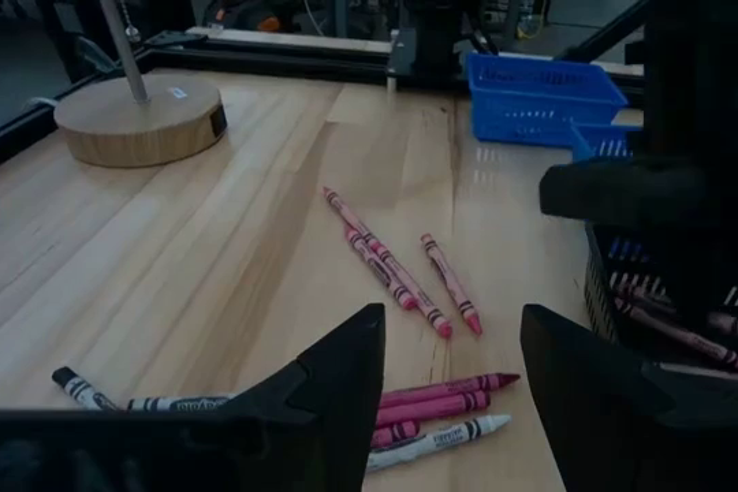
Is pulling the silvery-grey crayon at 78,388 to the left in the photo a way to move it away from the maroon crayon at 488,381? Yes.
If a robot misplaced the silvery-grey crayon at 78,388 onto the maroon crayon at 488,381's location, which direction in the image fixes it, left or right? Left.
